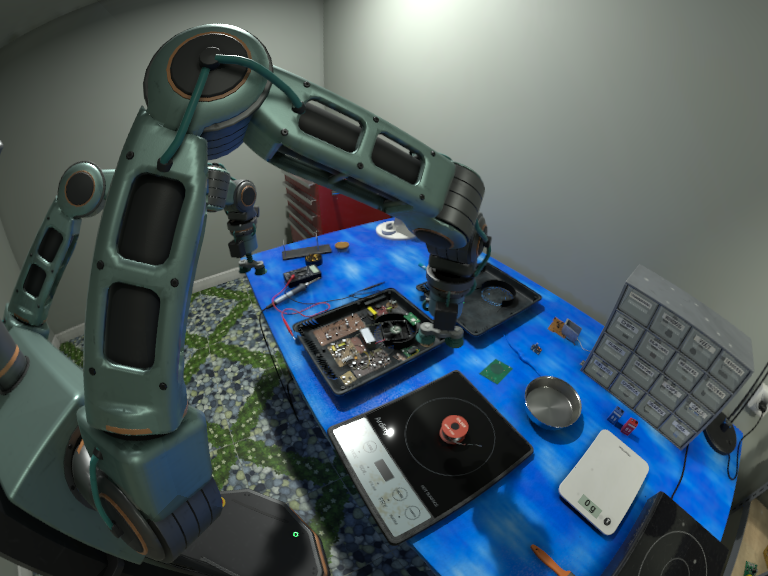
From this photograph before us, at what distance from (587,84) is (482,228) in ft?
2.713

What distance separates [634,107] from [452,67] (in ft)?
2.612

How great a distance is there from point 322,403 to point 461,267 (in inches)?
18.10

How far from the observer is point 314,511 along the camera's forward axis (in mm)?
1011

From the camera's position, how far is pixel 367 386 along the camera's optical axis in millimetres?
700

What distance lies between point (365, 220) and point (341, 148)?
158.7cm

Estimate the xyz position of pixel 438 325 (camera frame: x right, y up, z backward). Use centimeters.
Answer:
(7.6, -5.2, -42.1)

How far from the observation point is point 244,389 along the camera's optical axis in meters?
1.530

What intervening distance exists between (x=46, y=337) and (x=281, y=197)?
2259 millimetres

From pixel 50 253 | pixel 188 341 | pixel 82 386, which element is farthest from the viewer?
pixel 188 341

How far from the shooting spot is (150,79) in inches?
4.92

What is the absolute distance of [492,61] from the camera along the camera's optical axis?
906 mm

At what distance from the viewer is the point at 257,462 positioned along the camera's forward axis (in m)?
1.178

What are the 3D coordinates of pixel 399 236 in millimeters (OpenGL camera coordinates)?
(69, 230, -1351)

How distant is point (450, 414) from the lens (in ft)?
2.009

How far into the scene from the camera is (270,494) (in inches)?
41.48

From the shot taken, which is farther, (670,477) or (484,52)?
(484,52)

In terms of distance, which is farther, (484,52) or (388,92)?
(388,92)

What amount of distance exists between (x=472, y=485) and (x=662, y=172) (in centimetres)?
95.1

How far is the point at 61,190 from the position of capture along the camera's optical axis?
27.7 centimetres

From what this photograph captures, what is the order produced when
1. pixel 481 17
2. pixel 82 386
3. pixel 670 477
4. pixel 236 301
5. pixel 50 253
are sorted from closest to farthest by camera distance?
pixel 82 386, pixel 50 253, pixel 670 477, pixel 481 17, pixel 236 301

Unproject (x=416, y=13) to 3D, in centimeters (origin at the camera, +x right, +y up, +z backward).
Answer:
(16.0, 135.2, -107.1)
